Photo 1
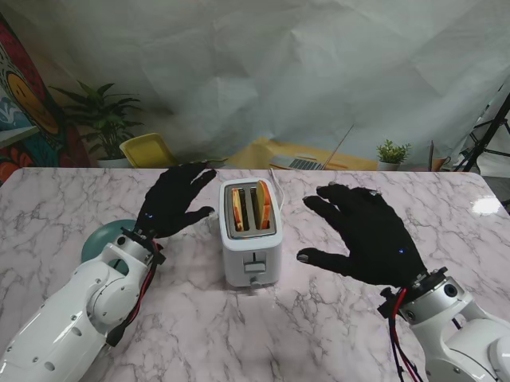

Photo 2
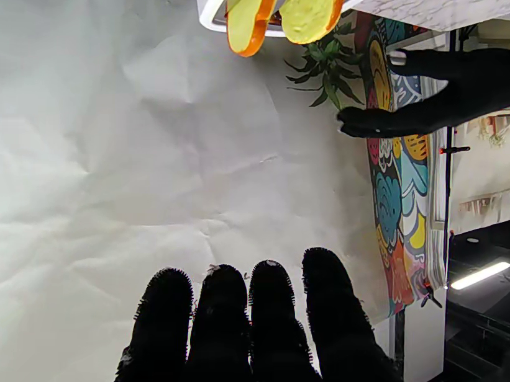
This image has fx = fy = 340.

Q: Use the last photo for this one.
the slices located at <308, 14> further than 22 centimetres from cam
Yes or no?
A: yes
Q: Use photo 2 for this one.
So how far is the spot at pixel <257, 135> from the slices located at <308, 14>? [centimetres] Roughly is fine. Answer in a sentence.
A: The distance is about 66 centimetres.
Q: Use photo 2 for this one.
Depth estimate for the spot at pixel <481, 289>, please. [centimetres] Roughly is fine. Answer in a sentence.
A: The spot at pixel <481, 289> sits about 375 centimetres away.
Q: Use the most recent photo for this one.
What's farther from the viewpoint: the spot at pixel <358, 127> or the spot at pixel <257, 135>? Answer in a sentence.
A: I'd go with the spot at pixel <257, 135>.
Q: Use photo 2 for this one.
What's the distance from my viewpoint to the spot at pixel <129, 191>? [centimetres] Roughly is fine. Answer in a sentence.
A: The depth is 85 centimetres.
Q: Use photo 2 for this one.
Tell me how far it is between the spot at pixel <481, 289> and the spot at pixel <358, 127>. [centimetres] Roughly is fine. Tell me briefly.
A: Best guess: 442 centimetres.
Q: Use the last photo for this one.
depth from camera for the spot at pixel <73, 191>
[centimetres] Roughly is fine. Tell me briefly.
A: About 81 centimetres from the camera.
